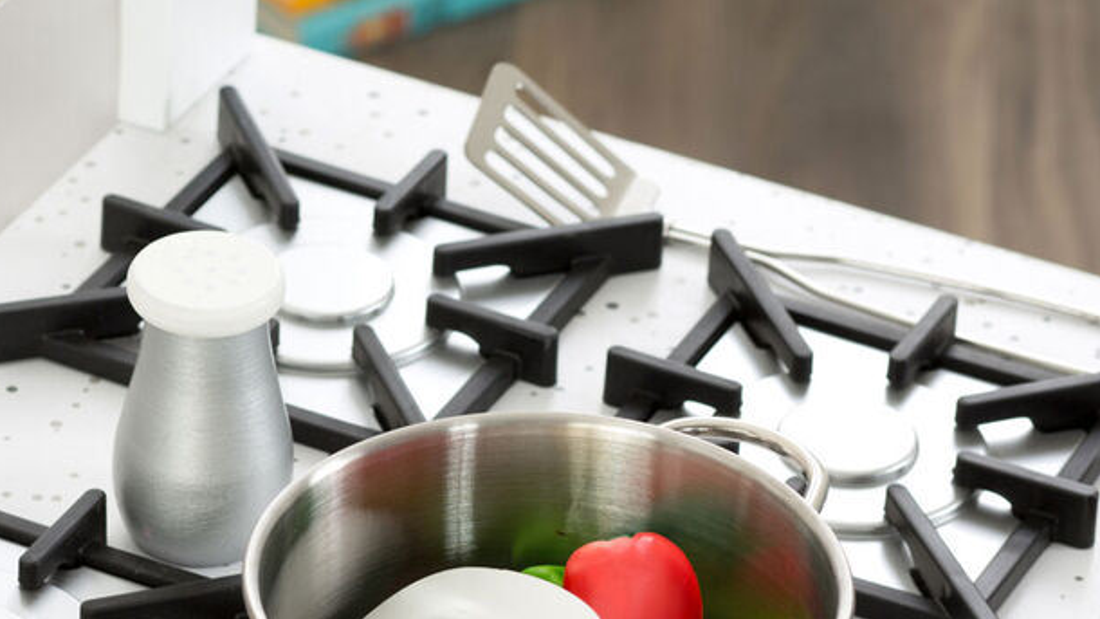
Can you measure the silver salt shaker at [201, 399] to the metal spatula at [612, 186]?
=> roughly 194 mm
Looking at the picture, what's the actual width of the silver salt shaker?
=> roughly 34 mm
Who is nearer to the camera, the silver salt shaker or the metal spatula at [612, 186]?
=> the silver salt shaker
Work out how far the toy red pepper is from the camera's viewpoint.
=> roughly 811 mm
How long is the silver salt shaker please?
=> roughly 73 mm
